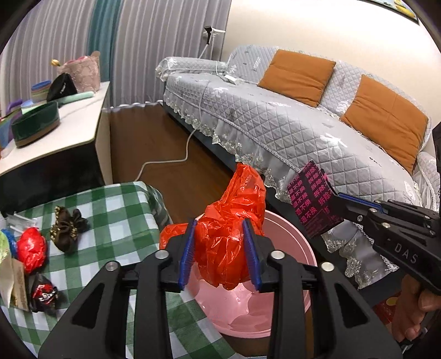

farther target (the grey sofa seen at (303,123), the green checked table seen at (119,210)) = The grey sofa.
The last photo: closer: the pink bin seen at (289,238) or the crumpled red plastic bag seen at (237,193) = The crumpled red plastic bag.
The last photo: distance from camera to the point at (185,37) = 151.2 centimeters.
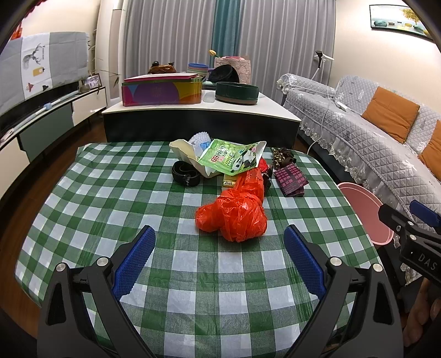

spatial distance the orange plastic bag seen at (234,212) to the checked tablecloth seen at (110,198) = 23.1 centimeters.
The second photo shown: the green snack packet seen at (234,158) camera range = 31.8 centimeters.
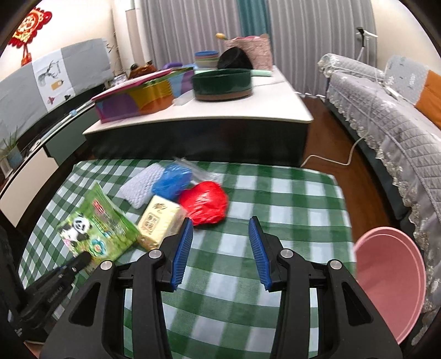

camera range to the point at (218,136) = 29.6 centimeters.
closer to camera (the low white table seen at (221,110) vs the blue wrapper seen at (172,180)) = The blue wrapper.
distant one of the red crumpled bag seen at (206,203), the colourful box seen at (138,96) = The colourful box.
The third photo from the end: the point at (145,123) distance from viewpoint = 132.3 centimeters.
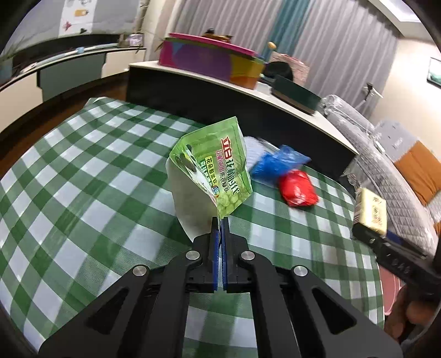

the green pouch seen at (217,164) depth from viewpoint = 16.2 centimeters.
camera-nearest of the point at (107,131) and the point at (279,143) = The point at (107,131).
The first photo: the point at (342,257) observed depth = 41.8 centimeters.
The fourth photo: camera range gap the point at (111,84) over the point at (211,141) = 111.7 centimeters.
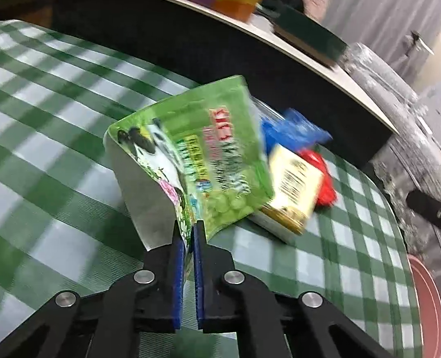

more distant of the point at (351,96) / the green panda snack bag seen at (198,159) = The point at (351,96).
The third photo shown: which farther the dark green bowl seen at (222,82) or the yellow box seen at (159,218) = The dark green bowl.
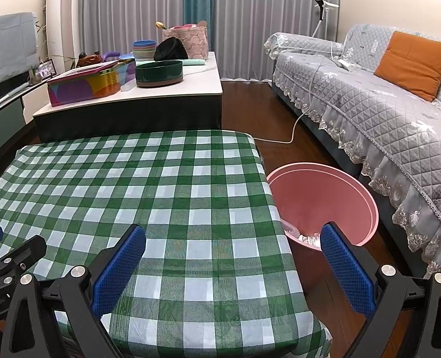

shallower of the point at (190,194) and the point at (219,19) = The point at (190,194).
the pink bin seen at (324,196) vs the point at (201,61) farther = The point at (201,61).
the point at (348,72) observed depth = 95.3 centimeters.
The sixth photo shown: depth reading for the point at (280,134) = 119.4 centimeters.
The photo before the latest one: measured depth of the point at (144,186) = 11.2 centimeters.
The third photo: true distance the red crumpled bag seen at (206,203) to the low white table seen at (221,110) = 16.9 centimeters.
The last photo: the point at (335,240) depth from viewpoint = 9.5 centimeters.
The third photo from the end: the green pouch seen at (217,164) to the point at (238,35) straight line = 219.3 centimeters.
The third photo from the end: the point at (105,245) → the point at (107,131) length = 21.1 centimeters.
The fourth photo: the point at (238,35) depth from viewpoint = 149.2 centimeters.
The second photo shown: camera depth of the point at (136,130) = 43.1 centimeters.
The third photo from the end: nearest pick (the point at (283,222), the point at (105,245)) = The point at (105,245).
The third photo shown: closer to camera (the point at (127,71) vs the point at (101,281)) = The point at (101,281).
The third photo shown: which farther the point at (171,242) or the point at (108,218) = The point at (108,218).
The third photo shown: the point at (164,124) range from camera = 30.1 centimeters.
